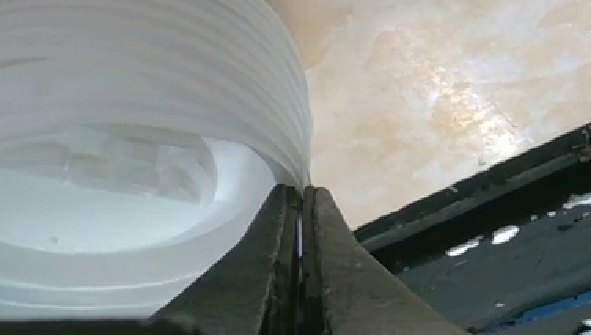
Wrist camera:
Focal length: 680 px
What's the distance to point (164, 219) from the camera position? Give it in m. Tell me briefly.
The range from the camera to point (164, 219) is 0.170 metres.
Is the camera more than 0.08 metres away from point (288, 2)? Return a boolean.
True
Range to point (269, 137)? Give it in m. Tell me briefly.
From the lens, point (269, 137) is about 0.144 metres away.
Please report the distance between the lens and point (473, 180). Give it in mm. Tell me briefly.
The distance between the lens and point (473, 180) is 228 millimetres.
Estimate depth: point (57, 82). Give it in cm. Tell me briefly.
In camera coordinates, point (57, 82) has a depth of 13.1 centimetres.
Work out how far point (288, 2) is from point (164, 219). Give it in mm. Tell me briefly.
Measured point to point, point (288, 2) and point (164, 219) are 62 millimetres apart.
